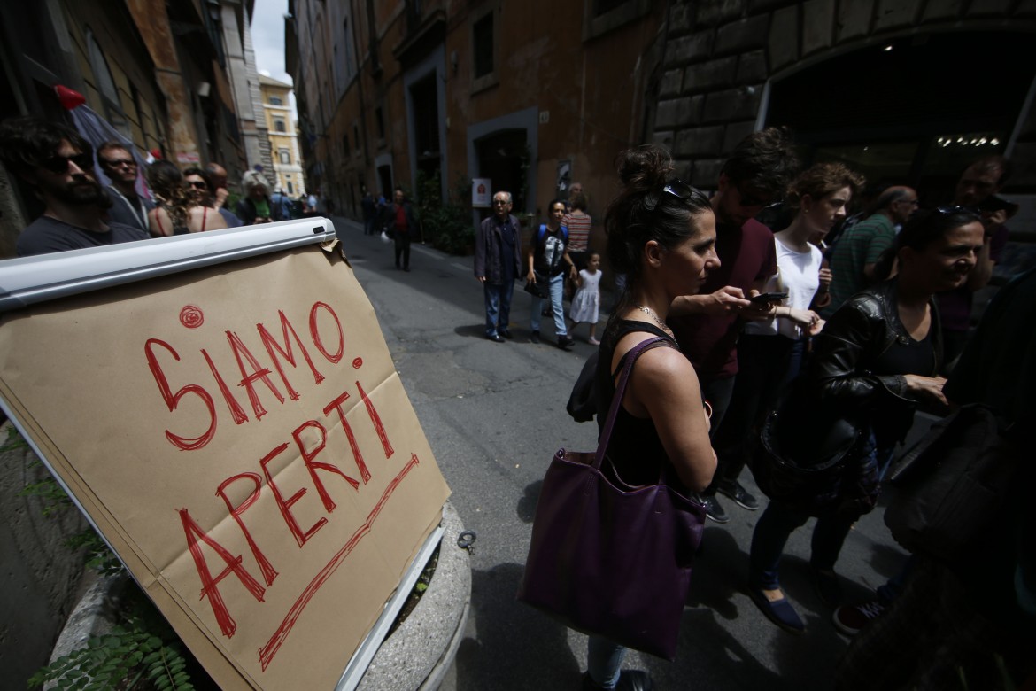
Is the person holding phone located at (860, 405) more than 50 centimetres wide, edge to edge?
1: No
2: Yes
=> 1
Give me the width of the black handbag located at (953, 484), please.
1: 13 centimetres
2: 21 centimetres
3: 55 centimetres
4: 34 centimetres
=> 4
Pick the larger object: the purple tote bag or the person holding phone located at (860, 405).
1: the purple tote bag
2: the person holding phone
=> 2
